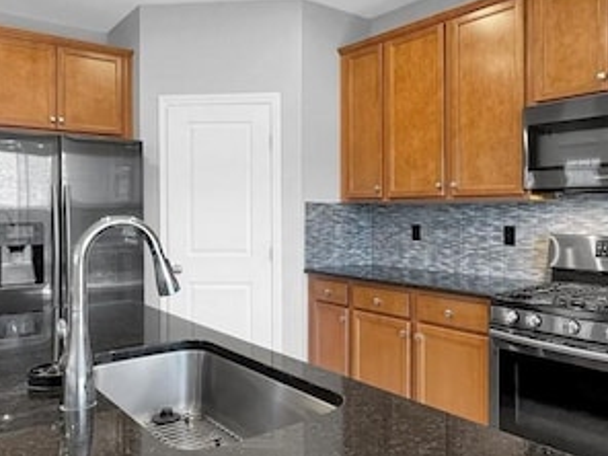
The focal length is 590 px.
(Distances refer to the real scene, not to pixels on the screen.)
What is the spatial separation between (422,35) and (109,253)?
7.27ft

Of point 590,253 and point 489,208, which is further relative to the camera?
point 489,208

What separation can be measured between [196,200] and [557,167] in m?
2.15

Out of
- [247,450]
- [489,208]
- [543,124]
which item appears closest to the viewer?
[247,450]

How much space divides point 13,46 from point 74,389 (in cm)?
306

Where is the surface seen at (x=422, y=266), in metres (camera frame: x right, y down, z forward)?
(0.76, 0.24, 3.77)

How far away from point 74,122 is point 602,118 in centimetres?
299

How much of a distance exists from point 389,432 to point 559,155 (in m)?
2.10

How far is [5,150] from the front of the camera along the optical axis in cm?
322

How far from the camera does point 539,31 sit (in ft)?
9.14

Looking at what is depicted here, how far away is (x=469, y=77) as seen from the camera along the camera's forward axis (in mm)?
3126

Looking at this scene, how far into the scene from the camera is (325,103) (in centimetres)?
387

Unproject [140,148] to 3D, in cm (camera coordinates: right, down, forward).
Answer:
(-101, -49, 363)

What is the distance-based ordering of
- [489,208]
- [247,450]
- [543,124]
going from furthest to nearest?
[489,208] > [543,124] > [247,450]

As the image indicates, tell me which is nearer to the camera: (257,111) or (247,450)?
(247,450)

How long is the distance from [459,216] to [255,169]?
130cm

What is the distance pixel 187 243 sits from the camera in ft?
12.3

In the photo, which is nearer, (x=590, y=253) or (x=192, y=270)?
(x=590, y=253)

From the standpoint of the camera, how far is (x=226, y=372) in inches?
60.9

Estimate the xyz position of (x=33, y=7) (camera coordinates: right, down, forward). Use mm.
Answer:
(-1758, -1443, 3806)

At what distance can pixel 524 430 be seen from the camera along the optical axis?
2509 millimetres

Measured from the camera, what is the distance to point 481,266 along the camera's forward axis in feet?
11.2

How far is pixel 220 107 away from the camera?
12.3ft
